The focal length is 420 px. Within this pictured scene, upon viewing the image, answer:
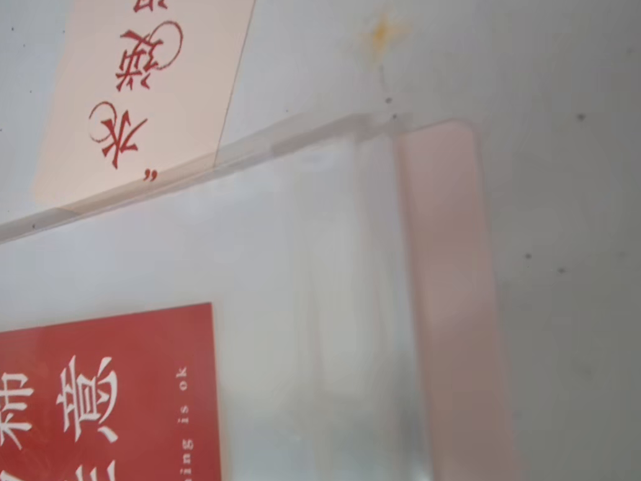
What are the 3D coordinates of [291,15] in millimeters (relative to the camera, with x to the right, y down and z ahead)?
(-12, -68, 151)

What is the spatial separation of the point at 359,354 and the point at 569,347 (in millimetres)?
48

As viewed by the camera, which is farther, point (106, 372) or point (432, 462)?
point (106, 372)

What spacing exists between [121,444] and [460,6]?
16.6 cm

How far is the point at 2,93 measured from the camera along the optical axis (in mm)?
189

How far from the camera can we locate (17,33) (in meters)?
0.19

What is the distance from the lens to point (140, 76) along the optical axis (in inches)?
6.50

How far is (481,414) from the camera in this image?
0.389 feet

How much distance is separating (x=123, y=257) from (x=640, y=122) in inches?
5.98

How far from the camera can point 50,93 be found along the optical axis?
179 mm

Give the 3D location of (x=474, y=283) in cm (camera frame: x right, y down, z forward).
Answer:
(3.8, 1.2, 12.4)

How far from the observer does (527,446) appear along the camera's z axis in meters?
0.12

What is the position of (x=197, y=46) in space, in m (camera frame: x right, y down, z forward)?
(-0.047, -0.067, 0.160)

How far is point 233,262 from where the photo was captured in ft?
0.46

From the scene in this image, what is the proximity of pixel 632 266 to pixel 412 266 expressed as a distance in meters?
0.04

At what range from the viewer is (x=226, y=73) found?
155 mm

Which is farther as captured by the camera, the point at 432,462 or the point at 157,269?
the point at 157,269

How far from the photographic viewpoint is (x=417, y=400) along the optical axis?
0.12m

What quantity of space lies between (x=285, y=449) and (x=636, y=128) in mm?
115
